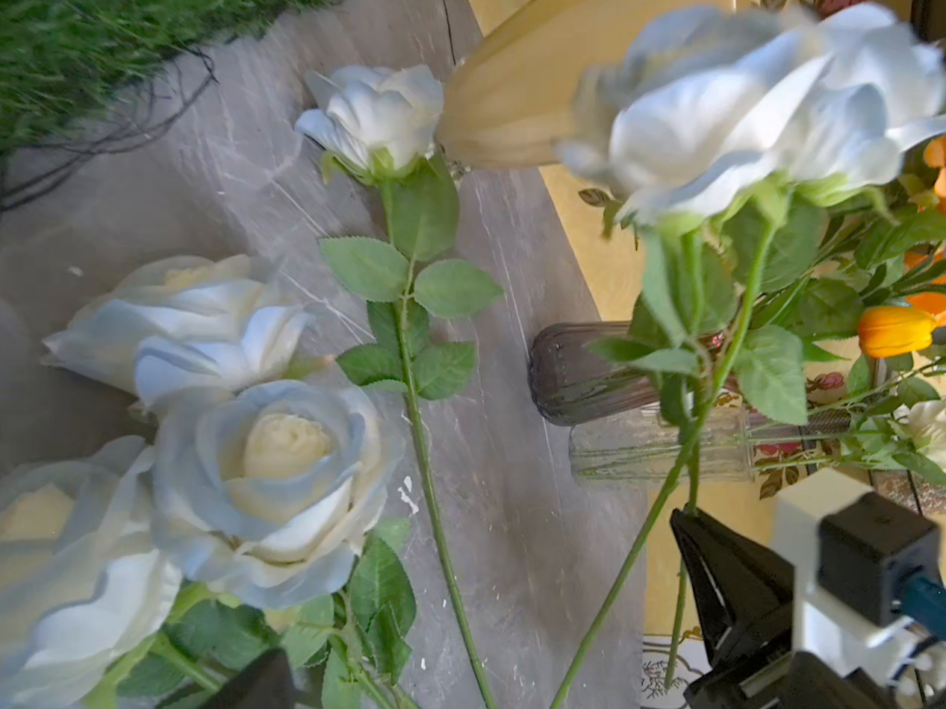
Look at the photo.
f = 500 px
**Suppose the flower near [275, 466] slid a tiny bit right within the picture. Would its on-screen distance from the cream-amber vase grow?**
no

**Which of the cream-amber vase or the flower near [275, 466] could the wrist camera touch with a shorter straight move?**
the flower

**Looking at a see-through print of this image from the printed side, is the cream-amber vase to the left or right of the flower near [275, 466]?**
right

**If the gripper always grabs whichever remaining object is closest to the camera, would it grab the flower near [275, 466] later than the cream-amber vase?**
no

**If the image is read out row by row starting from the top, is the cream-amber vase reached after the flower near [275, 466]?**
no

